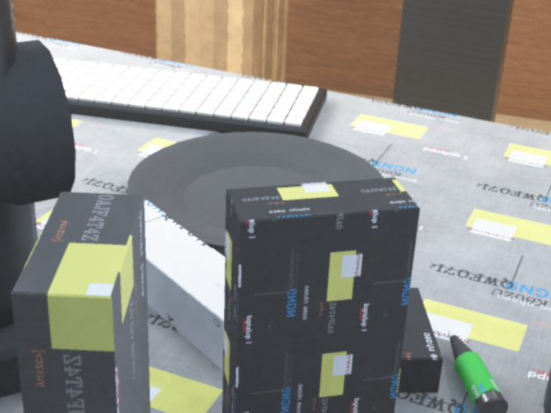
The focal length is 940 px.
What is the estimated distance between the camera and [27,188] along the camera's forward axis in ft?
1.833

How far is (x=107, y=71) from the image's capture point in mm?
1086

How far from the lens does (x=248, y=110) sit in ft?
3.272

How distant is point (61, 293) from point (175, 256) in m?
0.297

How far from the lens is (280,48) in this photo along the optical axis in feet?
7.817

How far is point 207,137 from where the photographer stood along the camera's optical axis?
3.041 ft

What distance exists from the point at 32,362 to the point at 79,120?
0.633 metres

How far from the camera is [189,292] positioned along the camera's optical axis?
2.089 feet

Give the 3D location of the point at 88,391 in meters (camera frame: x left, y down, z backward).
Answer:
(0.080, 0.080, -0.402)

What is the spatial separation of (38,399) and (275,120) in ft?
1.981

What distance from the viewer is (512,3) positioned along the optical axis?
6.273ft

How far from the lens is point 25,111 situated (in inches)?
21.29

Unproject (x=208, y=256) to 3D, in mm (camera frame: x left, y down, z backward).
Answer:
(49, 37, -679)

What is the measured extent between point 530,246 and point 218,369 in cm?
31.4

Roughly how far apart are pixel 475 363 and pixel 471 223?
9.20 inches

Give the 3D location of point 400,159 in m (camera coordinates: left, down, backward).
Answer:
(-0.126, -0.047, -0.942)

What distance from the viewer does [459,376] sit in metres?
0.622
